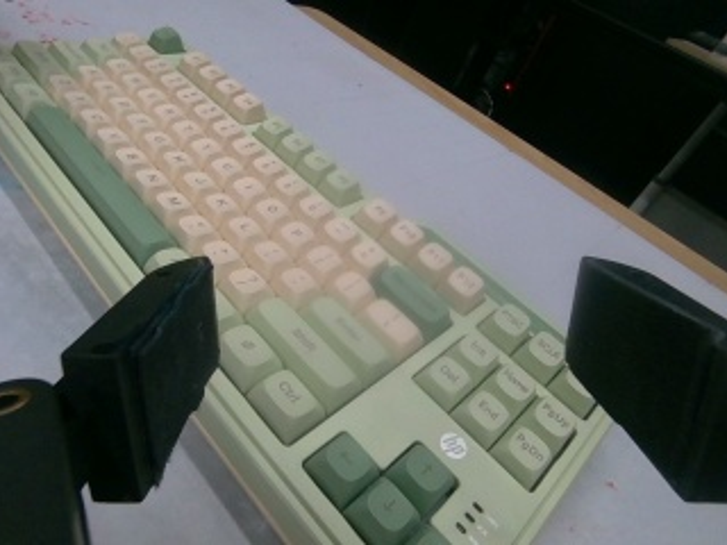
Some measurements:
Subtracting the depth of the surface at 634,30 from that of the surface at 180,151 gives -778 mm.
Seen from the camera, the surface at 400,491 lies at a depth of 157 mm.
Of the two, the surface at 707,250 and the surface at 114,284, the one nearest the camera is the surface at 114,284.
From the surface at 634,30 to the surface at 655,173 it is 626 mm.
